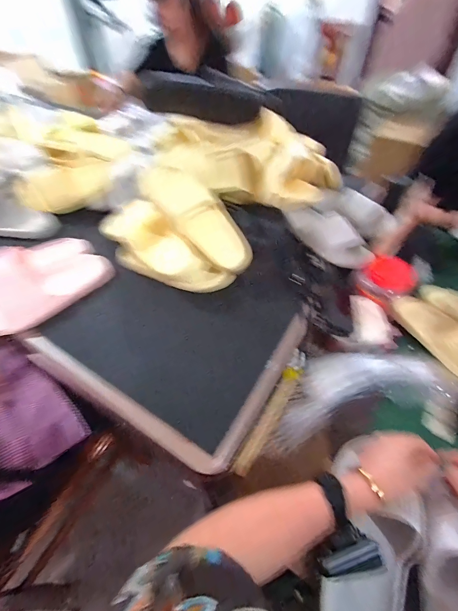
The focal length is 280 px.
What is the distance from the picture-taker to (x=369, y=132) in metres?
2.040

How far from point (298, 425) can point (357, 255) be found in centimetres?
38.0

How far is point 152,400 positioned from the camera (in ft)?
1.726

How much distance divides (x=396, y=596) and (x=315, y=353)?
366 millimetres

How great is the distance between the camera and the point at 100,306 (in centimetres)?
55.9

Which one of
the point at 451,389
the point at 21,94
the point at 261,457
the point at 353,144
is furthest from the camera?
the point at 353,144

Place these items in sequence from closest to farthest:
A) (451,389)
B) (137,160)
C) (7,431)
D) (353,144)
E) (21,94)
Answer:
1. (451,389)
2. (7,431)
3. (137,160)
4. (21,94)
5. (353,144)

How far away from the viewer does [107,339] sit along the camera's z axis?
1.748ft

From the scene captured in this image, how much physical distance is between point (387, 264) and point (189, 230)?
423 mm

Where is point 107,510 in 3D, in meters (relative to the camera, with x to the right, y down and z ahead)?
(-0.409, 0.687, 0.946)

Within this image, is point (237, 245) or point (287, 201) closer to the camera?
point (237, 245)

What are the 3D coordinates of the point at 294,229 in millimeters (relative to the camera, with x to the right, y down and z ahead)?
(166, -193, 717)

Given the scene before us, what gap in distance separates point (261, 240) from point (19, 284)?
49.0cm

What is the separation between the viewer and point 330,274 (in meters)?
0.613

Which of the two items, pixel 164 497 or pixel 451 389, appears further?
pixel 164 497

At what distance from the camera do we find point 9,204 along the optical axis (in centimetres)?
73.1

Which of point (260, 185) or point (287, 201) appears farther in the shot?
point (287, 201)

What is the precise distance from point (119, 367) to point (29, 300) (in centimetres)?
20.9

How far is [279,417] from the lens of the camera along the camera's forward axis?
503mm

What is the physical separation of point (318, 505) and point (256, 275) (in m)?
0.403

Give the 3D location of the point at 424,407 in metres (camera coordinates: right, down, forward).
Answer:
(0.352, 0.184, 0.508)

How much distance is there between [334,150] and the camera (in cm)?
122.1

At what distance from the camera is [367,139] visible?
2085mm
